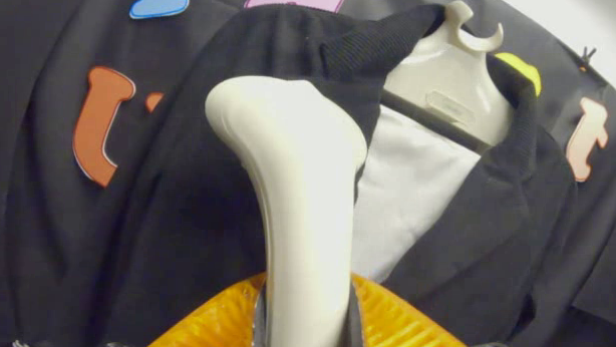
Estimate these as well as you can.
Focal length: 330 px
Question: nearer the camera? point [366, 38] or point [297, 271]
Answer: point [297, 271]

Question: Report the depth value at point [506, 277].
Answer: around 9.3 inches

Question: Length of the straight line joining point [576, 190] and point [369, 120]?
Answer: around 10.1 inches

